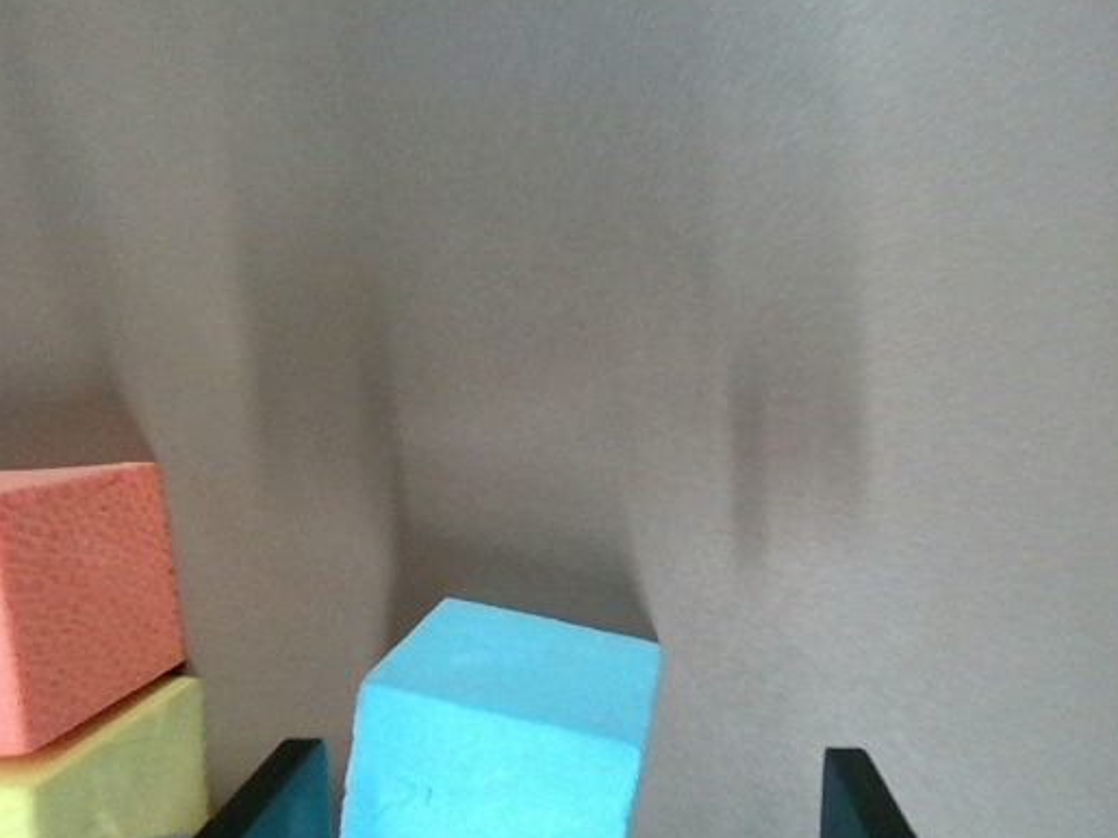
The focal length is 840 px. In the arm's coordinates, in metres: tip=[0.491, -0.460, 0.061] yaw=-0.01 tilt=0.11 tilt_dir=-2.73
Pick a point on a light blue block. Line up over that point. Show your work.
Light blue block: at (500, 724)
Where the gripper would land: (577, 789)
Offset right in the image ≈ -0.012 m
Offset up in the image ≈ 0.018 m
Image right, in the arm's axes = (cos(yaw), sin(yaw)) = (cos(-0.01), sin(-0.01)) = (1.000, -0.010)
Image up, in the arm's axes = (-sin(yaw), cos(yaw)) = (0.010, 1.000)
Move = offset right × image right + offset up × image up = -0.012 × (1.000, -0.010) + 0.018 × (0.010, 1.000) = (-0.012, 0.018) m
Target = tip + move = (0.491, -0.460) + (-0.012, 0.018) = (0.479, -0.442) m
Length of the move = √((-0.012)² + 0.018²) = 0.022 m
Lined up to begin with (within 0.02 m)? 0.022 ≥ 0.02, so no
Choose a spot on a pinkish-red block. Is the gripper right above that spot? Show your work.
Pinkish-red block: at (51, 569)
Where the gripper would land: (577, 789)
Offset right in the image ≈ -0.127 m
Offset up in the image ≈ 0.038 m
Image right, in the arm's axes = (cos(yaw), sin(yaw)) = (cos(-0.01), sin(-0.01)) = (1.000, -0.010)
Image up, in the arm's axes = (-sin(yaw), cos(yaw)) = (0.010, 1.000)
Move = offset right × image right + offset up × image up = -0.127 × (1.000, -0.010) + 0.038 × (0.010, 1.000) = (-0.127, 0.039) m
Target = tip + move = (0.491, -0.460) + (-0.127, 0.039) = (0.364, -0.421) m
Length of the move = √((-0.127)² + 0.039²) = 0.133 m
Lined up (within 0.02 m)? 0.133 ≥ 0.02, so no
